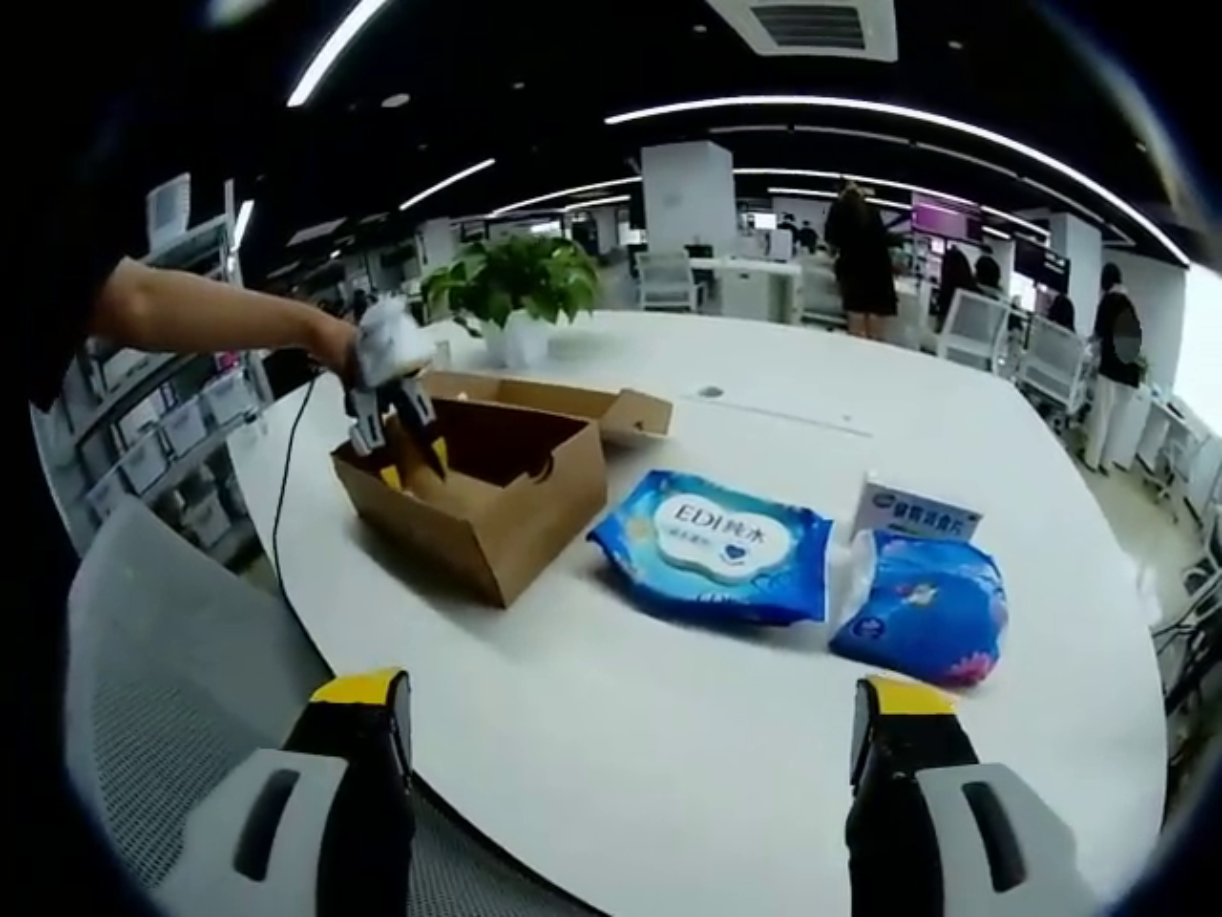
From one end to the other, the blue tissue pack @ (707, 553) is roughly 17.9 cm.
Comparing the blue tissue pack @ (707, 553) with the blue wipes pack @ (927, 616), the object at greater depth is the blue tissue pack.
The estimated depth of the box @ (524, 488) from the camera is 29.0 cm.
